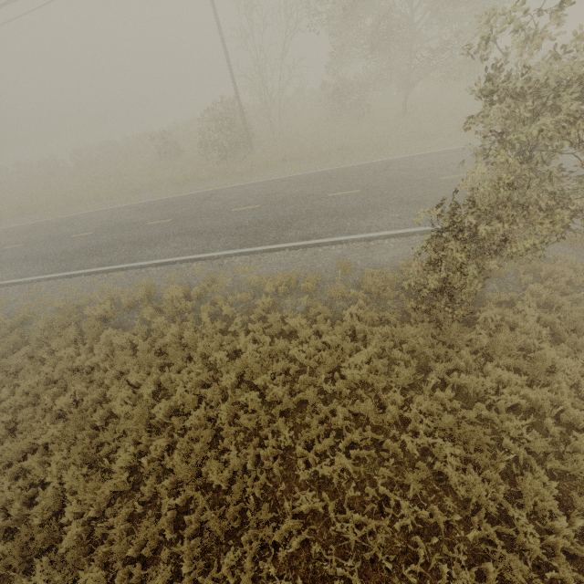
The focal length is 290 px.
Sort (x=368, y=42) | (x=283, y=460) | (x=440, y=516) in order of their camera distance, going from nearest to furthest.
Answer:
(x=440, y=516)
(x=283, y=460)
(x=368, y=42)

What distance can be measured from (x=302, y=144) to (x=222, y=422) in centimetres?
1890

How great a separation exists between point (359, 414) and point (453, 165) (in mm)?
12694

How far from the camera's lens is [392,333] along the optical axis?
321 inches

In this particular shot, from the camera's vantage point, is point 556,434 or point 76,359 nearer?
point 556,434

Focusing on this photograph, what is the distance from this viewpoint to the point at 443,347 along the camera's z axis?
7.39 m

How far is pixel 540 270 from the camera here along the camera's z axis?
830 centimetres

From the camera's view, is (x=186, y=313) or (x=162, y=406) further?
(x=186, y=313)

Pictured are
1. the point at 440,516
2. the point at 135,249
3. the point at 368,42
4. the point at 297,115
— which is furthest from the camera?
the point at 297,115

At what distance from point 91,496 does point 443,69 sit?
2336 centimetres

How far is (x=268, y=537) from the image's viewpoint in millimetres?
5480

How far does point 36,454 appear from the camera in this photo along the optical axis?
24.5 ft

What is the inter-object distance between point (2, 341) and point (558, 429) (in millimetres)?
17178

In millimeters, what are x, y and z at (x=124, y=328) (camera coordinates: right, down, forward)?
(-6075, 1308, 10594)

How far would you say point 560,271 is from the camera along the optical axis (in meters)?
7.88

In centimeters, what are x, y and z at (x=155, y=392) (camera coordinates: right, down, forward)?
(-392, 289, 838)

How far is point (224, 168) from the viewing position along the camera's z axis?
20359 mm

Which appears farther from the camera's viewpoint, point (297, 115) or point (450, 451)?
point (297, 115)

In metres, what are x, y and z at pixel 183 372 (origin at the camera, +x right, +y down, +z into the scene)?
(-3.10, 2.31, 8.37)

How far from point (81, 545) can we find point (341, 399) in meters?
6.09

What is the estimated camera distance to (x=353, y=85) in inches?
828

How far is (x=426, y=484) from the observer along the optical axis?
5.56 meters
